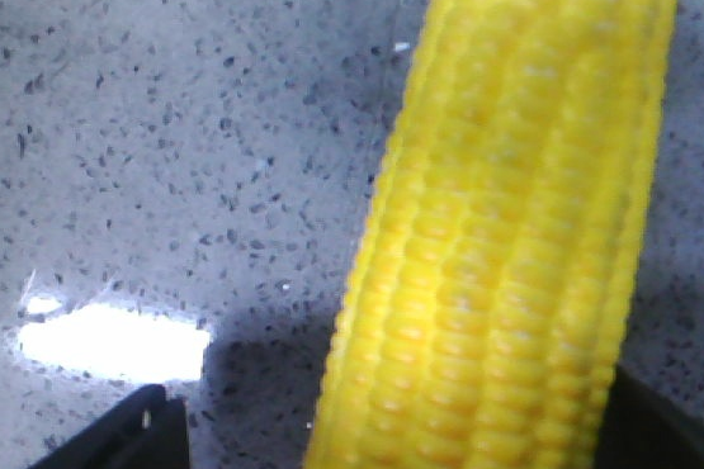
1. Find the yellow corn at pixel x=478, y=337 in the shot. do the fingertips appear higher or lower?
lower
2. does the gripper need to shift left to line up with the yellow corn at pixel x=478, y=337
no
